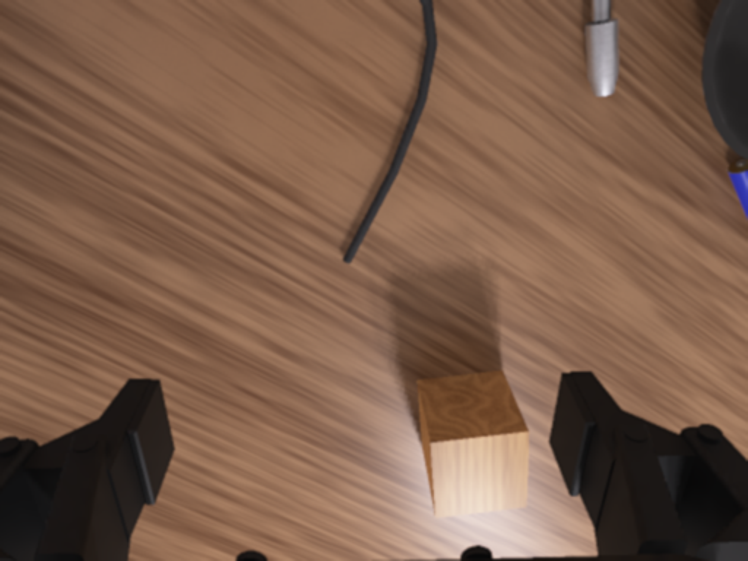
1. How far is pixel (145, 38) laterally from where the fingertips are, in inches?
3 inches left
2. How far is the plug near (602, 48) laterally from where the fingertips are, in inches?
3 inches right
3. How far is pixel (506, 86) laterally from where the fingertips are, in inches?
2 inches right
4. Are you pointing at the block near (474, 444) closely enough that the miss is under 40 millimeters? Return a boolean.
false
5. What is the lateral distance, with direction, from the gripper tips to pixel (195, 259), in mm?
66 millimeters left
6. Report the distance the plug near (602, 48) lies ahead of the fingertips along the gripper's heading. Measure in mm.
99 millimeters
